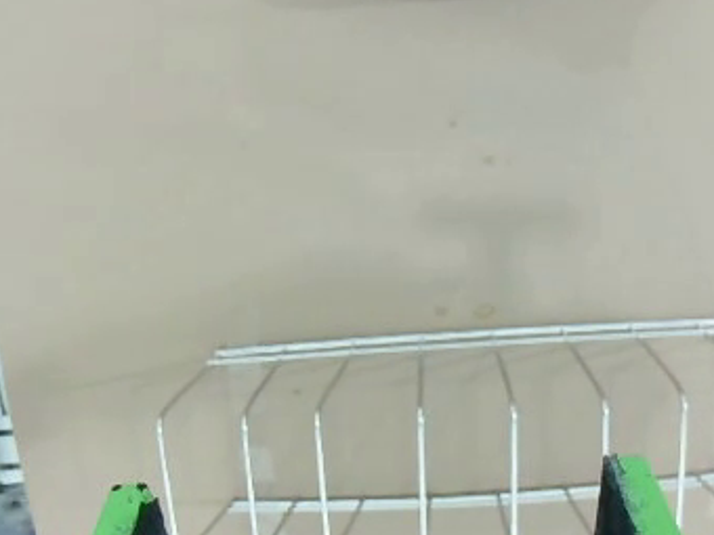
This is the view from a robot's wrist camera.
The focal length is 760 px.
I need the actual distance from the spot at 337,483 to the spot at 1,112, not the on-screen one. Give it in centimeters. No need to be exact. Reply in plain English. ~30 cm
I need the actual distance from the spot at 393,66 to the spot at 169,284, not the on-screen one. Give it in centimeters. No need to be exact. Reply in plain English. ~17 cm
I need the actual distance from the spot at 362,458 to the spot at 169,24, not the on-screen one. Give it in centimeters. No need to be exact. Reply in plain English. ~26 cm
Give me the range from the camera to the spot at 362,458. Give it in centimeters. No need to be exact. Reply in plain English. Roughly 41 cm.
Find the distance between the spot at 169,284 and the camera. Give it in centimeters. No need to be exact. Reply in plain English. Looks like 42 cm.
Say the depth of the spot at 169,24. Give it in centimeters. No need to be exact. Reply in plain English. 41 cm.
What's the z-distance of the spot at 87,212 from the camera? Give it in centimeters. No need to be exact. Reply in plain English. 42 cm, roughly.
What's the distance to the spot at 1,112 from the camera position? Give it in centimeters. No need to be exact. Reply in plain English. Roughly 42 cm.
